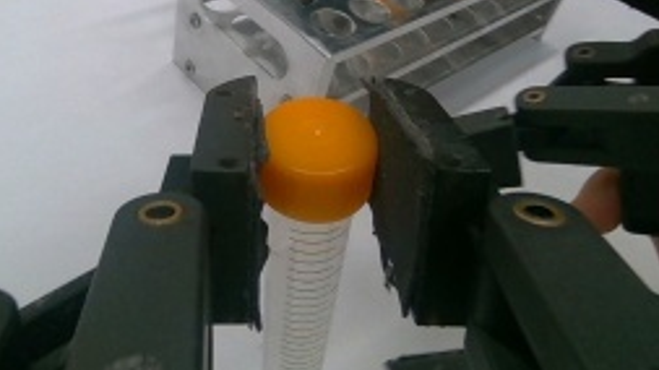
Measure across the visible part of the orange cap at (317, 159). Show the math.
Actual size ≈ 1.7 cm
Edge pixels: (268, 154), (376, 166)
Size in pixels = √((376 - 268)² + (166 - 154)²) = 109 px
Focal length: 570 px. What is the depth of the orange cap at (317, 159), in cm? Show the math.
Depth = focal length × actual size / size in pixels = 570 × 1.7 / 109 = 8.9 cm
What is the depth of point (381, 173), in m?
0.090
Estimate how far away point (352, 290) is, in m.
0.230
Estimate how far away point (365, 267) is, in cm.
24.0
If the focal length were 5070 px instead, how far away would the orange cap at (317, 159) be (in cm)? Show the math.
Depth = focal length × actual size / size in pixels = 5070 × 1.7 / 109 = 79.1 cm
